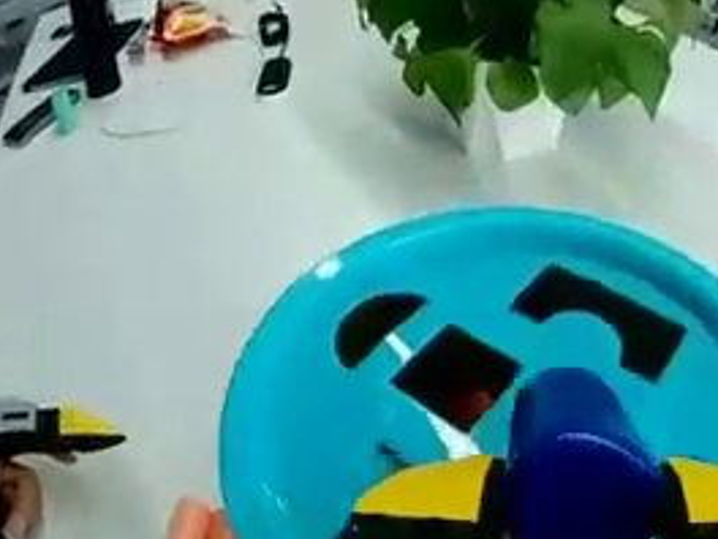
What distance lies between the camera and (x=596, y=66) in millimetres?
428

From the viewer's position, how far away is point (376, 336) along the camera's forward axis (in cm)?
20.4

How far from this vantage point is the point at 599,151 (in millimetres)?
604

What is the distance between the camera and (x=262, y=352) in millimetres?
197

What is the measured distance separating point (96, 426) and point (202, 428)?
94 mm

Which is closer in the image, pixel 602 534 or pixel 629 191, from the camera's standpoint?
pixel 602 534

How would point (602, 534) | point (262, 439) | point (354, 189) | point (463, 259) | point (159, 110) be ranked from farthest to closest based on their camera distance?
point (159, 110)
point (354, 189)
point (463, 259)
point (262, 439)
point (602, 534)

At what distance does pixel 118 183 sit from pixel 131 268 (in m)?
0.167

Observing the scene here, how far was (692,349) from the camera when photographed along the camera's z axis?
0.577 feet

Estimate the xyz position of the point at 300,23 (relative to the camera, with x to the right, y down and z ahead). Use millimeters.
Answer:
(-132, -442, 995)

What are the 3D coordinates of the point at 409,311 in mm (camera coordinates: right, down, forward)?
(18, 15, 211)

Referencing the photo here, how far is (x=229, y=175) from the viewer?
64.6 centimetres

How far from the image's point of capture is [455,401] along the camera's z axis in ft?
0.594

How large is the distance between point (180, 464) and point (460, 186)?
0.385 m

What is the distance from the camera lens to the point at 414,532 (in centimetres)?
8.3

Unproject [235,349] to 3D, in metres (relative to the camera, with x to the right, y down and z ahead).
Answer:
(-0.105, 0.066, 0.464)

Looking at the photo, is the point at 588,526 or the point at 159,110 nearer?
the point at 588,526

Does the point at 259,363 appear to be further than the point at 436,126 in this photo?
No

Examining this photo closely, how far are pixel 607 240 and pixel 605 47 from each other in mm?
282

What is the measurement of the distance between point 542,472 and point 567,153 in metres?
0.575

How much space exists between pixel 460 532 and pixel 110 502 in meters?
0.382

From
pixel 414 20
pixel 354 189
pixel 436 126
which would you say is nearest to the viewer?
pixel 414 20

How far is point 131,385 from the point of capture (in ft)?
1.474
